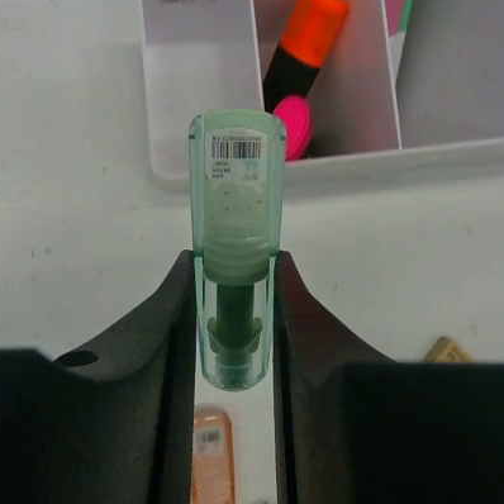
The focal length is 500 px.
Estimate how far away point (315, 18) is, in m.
0.233
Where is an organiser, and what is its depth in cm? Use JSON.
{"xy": [489, 86], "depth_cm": 20.8}
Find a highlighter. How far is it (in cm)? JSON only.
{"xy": [318, 17], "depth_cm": 23.2}
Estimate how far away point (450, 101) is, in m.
0.230
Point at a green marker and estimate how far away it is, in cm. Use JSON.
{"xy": [236, 143], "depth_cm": 13.5}
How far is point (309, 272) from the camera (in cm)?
30.4
